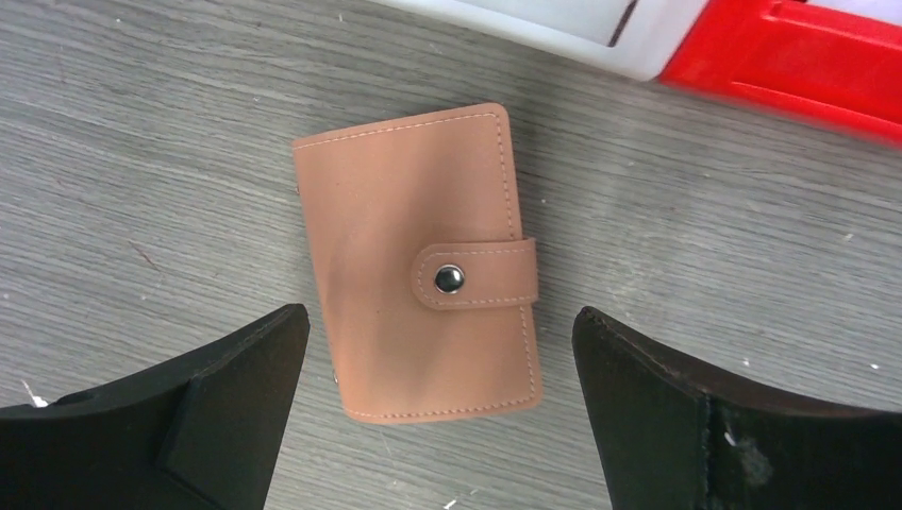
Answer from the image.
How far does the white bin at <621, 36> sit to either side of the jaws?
Right by 50 millimetres
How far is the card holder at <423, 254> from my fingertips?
Roughly 21 millimetres
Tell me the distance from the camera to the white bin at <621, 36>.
Roughly 121 millimetres
